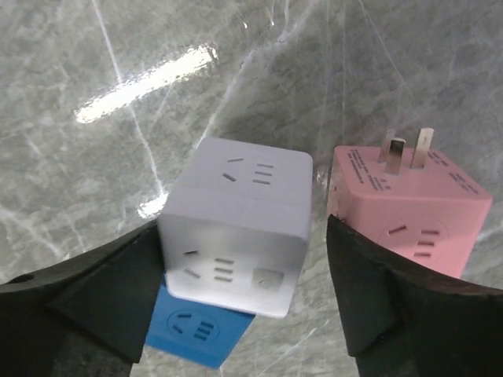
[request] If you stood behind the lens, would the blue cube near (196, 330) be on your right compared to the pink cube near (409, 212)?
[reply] No
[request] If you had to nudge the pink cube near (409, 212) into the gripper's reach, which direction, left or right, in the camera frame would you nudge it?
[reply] Left
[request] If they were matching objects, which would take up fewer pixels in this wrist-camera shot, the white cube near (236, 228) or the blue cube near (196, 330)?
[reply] The blue cube
